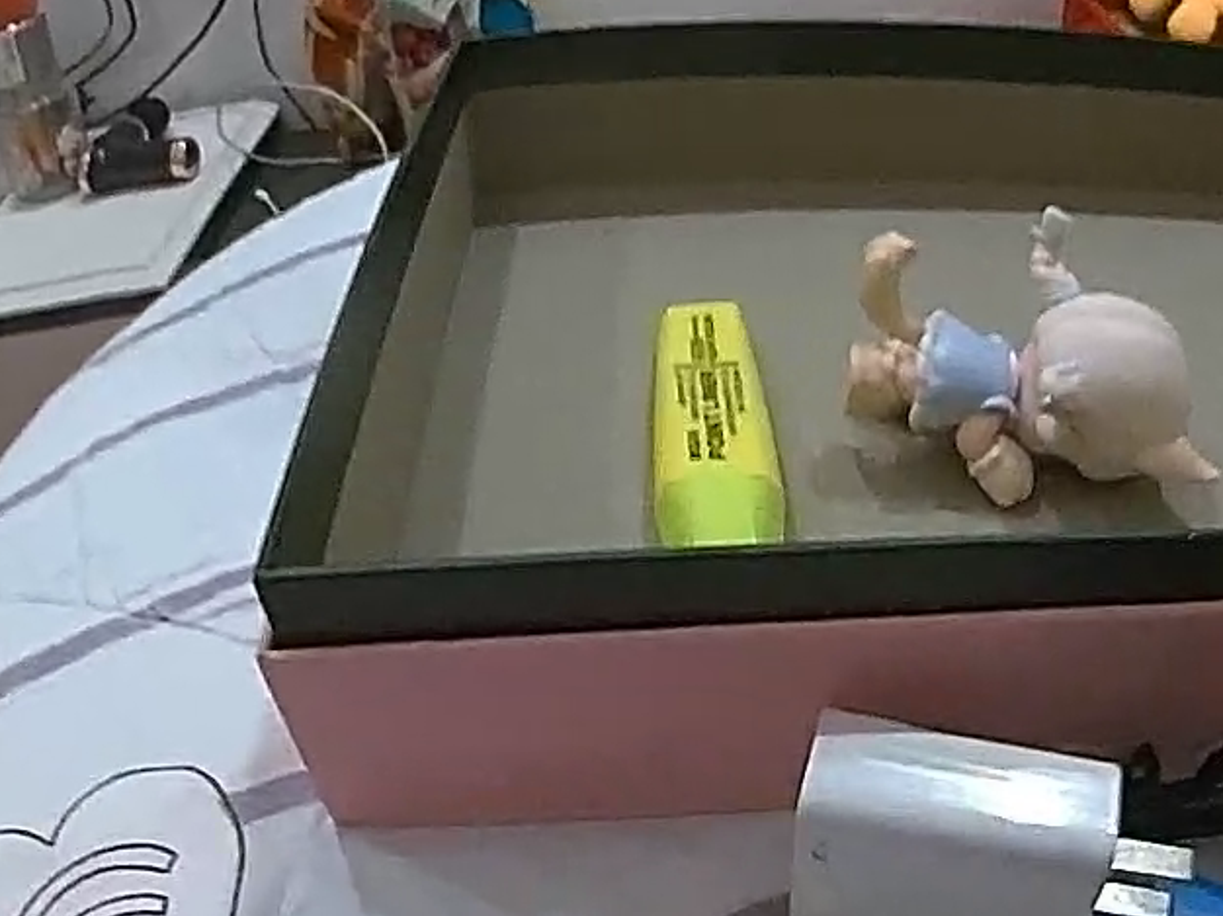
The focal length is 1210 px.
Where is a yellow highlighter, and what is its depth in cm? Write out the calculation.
Position in the image: (716, 426)
Edge pixels: (649, 428), (772, 420)
Span in the image = sqrt((772 - 649)^2 + (428 - 420)^2) = 123 px
Real span: about 2.7 cm
Depth = focal length * real span / span in the image = 1210 * 2.7 / 123 = 26.6 cm
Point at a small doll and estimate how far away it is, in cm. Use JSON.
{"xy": [1030, 370], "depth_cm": 24.7}
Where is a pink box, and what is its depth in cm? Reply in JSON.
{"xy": [973, 700], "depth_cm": 19.2}
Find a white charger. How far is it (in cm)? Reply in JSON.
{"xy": [956, 846], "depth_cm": 17.1}
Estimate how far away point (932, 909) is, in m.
0.182
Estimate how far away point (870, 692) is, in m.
0.190
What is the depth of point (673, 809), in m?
0.207
